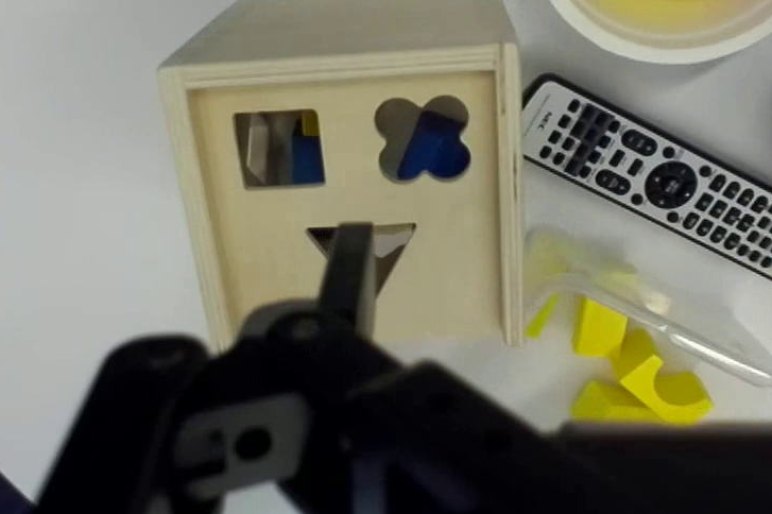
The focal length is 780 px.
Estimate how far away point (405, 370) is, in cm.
9.9
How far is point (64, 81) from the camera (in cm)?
44.5
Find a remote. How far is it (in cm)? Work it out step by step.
Position in the image: (669, 183)
Endpoints: (643, 216), (681, 141)
Size in pixels = sqrt((681 - 643)^2 + (216 - 141)^2) = 84 px
Real size: about 5.1 cm
Distance from the camera = focal length * real size / size in pixels = 780 * 5.1 / 84 = 47.4 cm
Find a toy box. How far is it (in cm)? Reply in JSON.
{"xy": [251, 247], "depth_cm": 35.4}
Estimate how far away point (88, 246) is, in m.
0.487
